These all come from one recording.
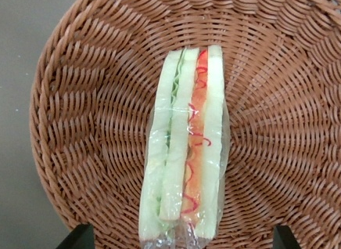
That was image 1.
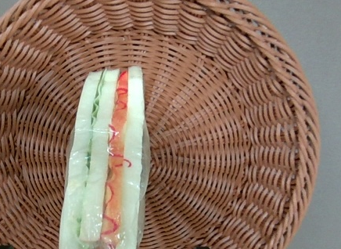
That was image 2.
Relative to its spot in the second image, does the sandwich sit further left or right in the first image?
right
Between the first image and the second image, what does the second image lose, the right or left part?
left
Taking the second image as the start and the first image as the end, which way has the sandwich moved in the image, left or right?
right
